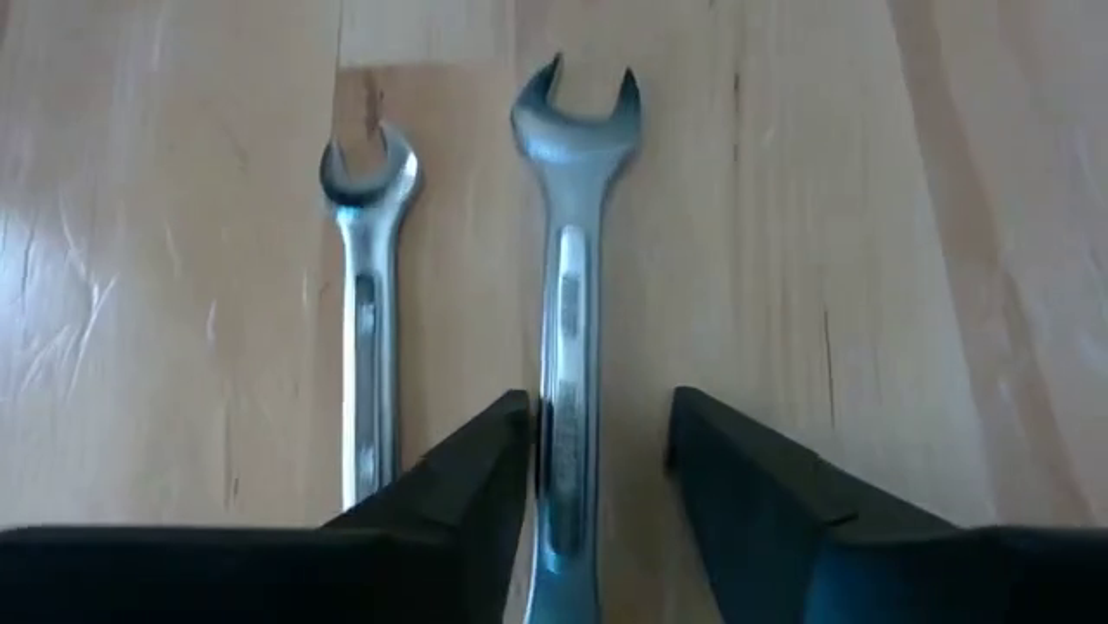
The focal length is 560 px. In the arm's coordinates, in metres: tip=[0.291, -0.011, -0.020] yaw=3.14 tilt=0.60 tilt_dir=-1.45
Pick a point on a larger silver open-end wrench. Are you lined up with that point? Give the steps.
Larger silver open-end wrench: pixel (568, 297)
Going straight down, the gripper lands at: (609, 414)
Gap right in the image: about -0.007 m
Gap up in the image: about 0.020 m
Image right, in the arm's axes = (cos(yaw), sin(yaw)) = (cos(3.14), sin(3.14)) = (-1.000, 0.002)
Image up, in the arm's axes = (-sin(yaw), cos(yaw)) = (-0.002, -1.000)
Move = gap right * image right + gap up * image up = -0.007 * (-1.000, 0.002) + 0.020 * (-0.002, -1.000) = (0.007, -0.020) m
Goal = tip + move = (0.291, -0.011) + (0.007, -0.020) = (0.298, -0.031) m
Length of the move = sqrt(0.007^2 + (-0.020)^2) = 0.021 m
Lined up (within 0.02 m)? 0.021 >= 0.02, so no
